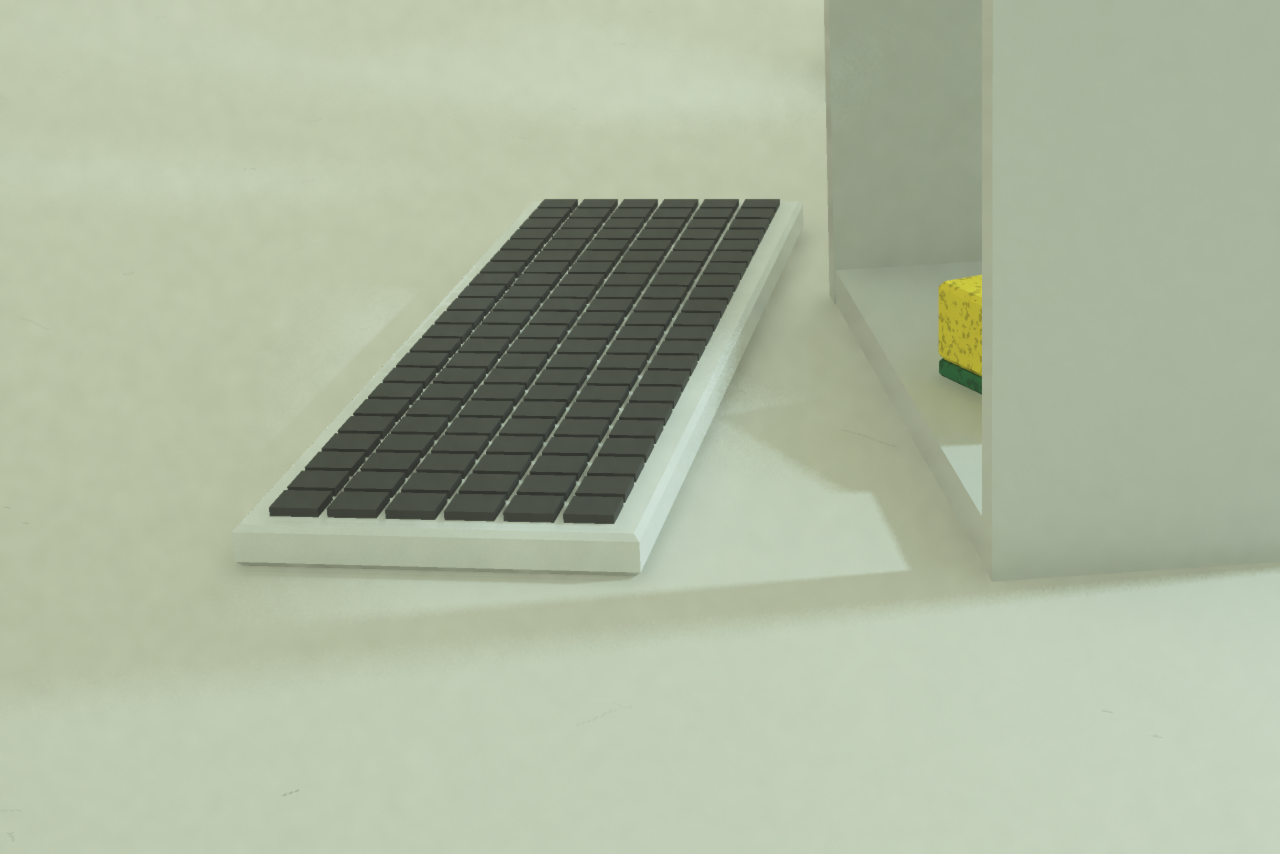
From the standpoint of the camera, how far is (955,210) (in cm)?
104.8

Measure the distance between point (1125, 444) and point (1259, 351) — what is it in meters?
0.047

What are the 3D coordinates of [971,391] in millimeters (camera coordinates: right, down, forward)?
(116, -12, 890)

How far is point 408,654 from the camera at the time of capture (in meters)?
0.727

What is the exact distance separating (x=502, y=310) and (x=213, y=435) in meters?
0.140

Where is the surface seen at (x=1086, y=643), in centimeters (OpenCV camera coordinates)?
(12.6, 6.1, 71.4)

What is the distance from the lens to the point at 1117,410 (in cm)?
74.7

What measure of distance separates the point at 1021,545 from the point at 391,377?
10.68 inches

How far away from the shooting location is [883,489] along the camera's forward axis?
84.1 centimetres

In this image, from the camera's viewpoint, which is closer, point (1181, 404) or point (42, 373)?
point (1181, 404)

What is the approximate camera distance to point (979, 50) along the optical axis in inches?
40.48

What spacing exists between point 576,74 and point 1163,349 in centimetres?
88.0

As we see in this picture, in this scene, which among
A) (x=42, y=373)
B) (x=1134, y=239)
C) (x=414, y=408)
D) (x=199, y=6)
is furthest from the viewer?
(x=199, y=6)

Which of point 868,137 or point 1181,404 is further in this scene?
point 868,137

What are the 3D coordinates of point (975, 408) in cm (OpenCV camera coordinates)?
(11.5, -0.6, 87.2)

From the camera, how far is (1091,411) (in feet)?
2.448

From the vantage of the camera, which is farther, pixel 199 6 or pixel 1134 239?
pixel 199 6

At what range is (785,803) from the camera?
0.629 m

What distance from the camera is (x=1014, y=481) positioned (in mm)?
751

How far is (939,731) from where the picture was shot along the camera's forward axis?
664mm

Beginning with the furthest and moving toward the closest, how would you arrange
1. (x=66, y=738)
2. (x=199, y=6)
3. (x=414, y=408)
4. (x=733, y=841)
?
(x=199, y=6) → (x=414, y=408) → (x=66, y=738) → (x=733, y=841)

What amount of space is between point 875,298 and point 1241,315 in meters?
0.281

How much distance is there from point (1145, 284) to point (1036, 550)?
0.086 m
